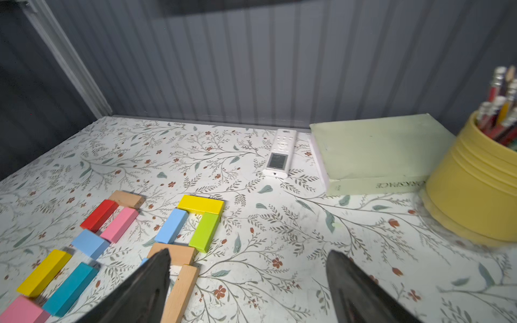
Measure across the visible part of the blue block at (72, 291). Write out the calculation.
Physical span ~ 3.2 cm
Opposite edges: (63, 282), (79, 297)
Span in the image = sqrt((79 - 63)**2 + (297 - 282)**2) = 22 px
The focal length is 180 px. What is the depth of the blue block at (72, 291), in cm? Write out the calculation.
Distance = focal length * physical span / span in the image = 180 * 3.2 / 22 = 26.2 cm
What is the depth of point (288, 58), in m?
0.446
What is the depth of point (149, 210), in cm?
37.3
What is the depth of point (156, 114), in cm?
71.1
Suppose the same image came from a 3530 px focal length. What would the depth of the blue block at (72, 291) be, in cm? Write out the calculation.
Distance = focal length * physical span / span in the image = 3530 * 3.2 / 22 = 513.5 cm
